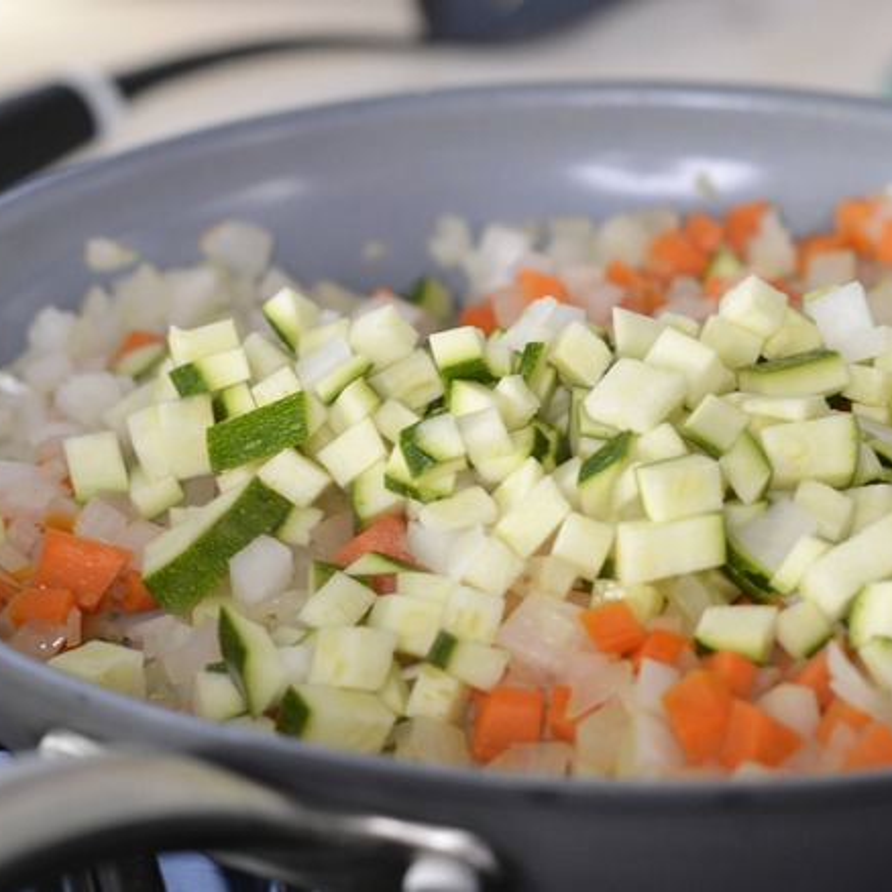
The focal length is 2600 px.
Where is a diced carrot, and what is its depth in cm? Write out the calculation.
Position in the image: (78, 567)
Opposite edges: (37, 561), (121, 571)
Size in pixels = √((121 − 37)² + (571 − 561)²) = 85 px
Real size ≈ 1.4 cm
Distance from the camera = focal length × real size / size in pixels = 2600 × 1.4 / 85 = 42.8 cm
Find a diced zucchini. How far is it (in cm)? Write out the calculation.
Position in the image: (208, 544)
Opposite edges: (151, 591), (275, 491)
Size in pixels = √((275 − 151)² + (591 − 491)²) = 159 px
Real size ≈ 2.6 cm
Distance from the camera = focal length × real size / size in pixels = 2600 × 2.6 / 159 = 42.5 cm
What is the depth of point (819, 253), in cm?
52.6
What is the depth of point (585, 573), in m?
0.417
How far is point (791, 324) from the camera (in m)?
0.461
